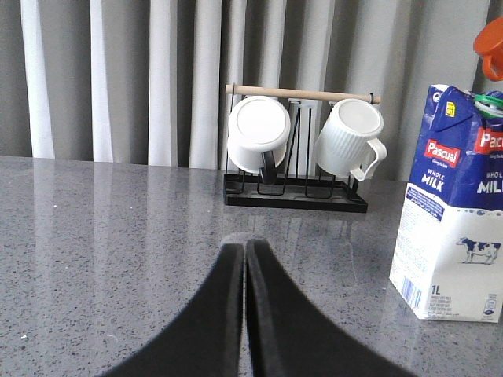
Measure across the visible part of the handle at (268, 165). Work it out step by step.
True span ≈ 4.8 cm
Opposite edges: (268, 151), (268, 184)
Span in the image = 184 − 151 = 33 px
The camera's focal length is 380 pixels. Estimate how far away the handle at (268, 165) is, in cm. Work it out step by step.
Distance from the camera = focal length × true span / span in the image = 380 × 4.8 / 33 = 55.3 cm
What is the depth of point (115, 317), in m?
0.313
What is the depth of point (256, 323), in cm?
8.0
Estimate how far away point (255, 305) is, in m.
0.084
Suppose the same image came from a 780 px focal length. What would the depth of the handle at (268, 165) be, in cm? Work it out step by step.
Distance from the camera = focal length × true span / span in the image = 780 × 4.8 / 33 = 113.5 cm
